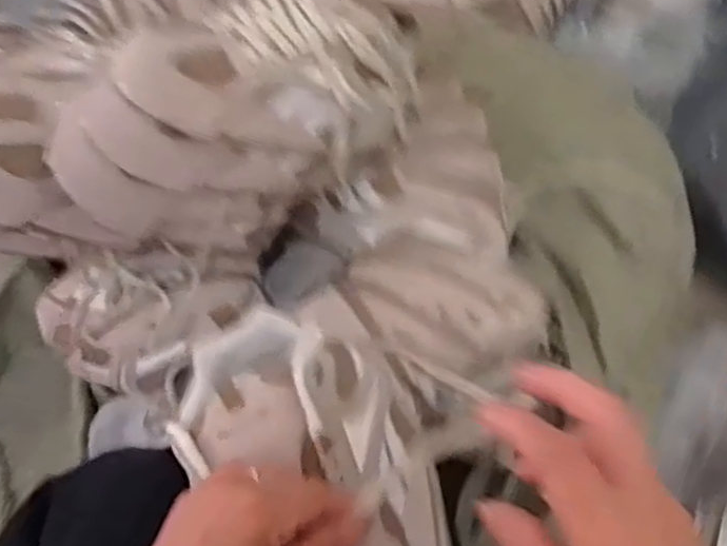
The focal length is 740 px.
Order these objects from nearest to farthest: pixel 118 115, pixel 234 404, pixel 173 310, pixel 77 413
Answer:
pixel 234 404 → pixel 118 115 → pixel 173 310 → pixel 77 413

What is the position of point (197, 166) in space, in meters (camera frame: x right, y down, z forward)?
(-0.118, -0.075, 0.569)

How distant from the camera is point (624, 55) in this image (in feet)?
3.11

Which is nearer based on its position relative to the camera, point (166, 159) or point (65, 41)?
point (166, 159)

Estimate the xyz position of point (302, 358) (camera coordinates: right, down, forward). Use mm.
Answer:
(-34, 51, 433)

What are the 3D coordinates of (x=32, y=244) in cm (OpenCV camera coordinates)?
(-25.1, -1.9, 61.0)

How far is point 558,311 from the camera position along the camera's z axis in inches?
26.10

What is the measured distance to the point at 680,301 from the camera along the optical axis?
720 millimetres

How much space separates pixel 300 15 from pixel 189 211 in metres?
0.17

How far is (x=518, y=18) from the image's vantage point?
3.040 feet

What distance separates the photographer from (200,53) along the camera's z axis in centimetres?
55.5

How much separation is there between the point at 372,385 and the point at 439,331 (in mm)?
113

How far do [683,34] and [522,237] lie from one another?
36.5 cm

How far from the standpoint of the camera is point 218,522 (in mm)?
341

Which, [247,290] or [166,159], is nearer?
[166,159]

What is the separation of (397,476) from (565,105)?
1.577 feet

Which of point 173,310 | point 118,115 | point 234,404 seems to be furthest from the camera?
point 173,310

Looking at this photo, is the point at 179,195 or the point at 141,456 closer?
the point at 141,456

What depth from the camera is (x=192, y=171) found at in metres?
0.57

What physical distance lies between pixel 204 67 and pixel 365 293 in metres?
0.19

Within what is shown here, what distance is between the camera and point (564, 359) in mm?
648

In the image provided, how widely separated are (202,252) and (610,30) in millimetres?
622

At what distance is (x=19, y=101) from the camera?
22.44 inches
